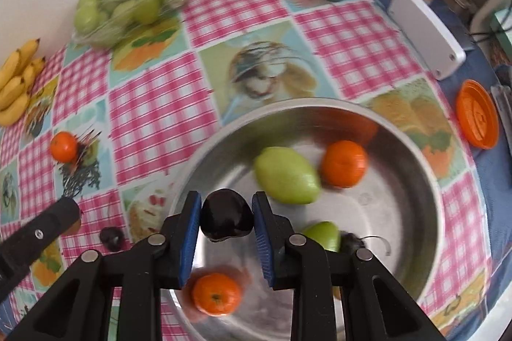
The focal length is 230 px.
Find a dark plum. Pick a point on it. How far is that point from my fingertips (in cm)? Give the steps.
Where the fingertips would meet: pixel (225, 200), depth ≈ 12.9 cm
Dark plum: pixel (228, 219), depth ≈ 11.0 cm
Forward = object depth - fingertip depth = 11.0 - 12.9 = -1.9 cm
Right of the fingertips ≈ 0.1 cm
Down from the fingertips ≈ 0.5 cm
Total distance = √(forward² + right² + down²) = √((-1.9)² + 0.1² + 0.5²) = 2.0 cm
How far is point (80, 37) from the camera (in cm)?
24.5
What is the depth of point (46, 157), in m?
0.263
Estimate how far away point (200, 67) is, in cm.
23.7
